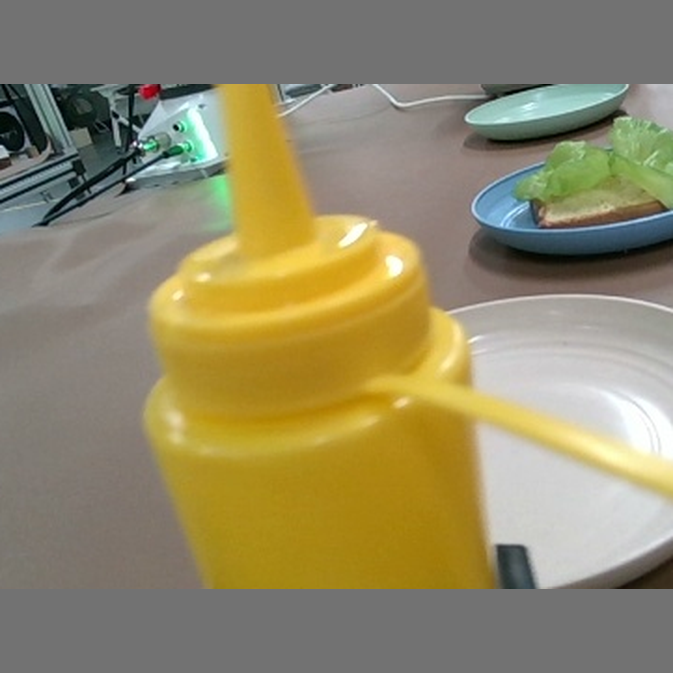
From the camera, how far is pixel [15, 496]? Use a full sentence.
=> Along the camera's viewing axis, pixel [15, 496] is 38.3 cm out.
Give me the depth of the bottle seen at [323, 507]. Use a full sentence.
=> The camera is separated from the bottle seen at [323, 507] by 8.9 cm.
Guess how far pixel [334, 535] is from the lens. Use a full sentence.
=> The scene depth at pixel [334, 535] is 9.1 cm.
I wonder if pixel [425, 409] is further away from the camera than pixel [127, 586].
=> No
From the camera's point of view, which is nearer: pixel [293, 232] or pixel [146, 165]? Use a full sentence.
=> Comparing pixel [293, 232] with pixel [146, 165], the nearer to the camera is pixel [293, 232].
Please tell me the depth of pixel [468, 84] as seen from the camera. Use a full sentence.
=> The distance from the camera to pixel [468, 84] is 126.8 cm.
